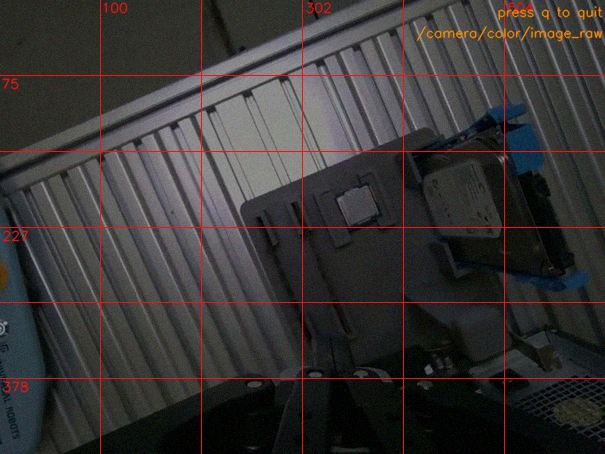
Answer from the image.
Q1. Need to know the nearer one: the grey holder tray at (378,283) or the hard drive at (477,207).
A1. Between the grey holder tray at (378,283) and the hard drive at (477,207), the one that comes first in depth is the hard drive.

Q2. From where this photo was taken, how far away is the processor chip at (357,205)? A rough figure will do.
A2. The processor chip at (357,205) is at a depth of 354 millimeters.

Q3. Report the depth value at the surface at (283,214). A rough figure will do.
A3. In this image, the depth of the surface at (283,214) is roughly 362 millimeters.

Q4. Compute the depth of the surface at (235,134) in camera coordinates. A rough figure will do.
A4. The distance from the camera to the surface at (235,134) is 368 millimeters.

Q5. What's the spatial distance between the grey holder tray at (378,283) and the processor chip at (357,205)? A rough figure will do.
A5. The actual distance between the grey holder tray at (378,283) and the processor chip at (357,205) is close to 80 millimeters.

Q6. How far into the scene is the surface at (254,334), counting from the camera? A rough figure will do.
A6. Looking through the camera, the surface at (254,334) is about 376 millimeters away.

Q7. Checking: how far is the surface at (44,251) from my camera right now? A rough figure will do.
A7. In camera coordinates, the surface at (44,251) has a depth of 367 millimeters.

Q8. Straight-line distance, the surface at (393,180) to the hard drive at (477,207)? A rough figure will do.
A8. Taking depth into account, the surface at (393,180) and the hard drive at (477,207) are 106 millimeters apart.

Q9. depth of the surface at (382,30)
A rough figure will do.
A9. From the lens, the surface at (382,30) is about 366 millimeters away.

